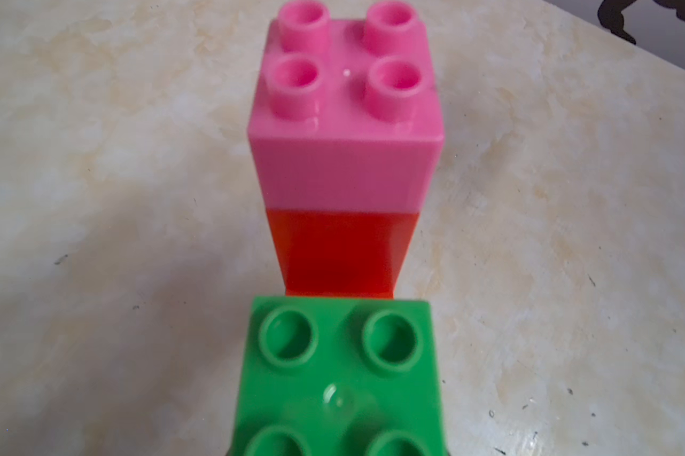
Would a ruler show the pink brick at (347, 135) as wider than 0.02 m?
Yes.
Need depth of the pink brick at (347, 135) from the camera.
Roughly 2.3 in.
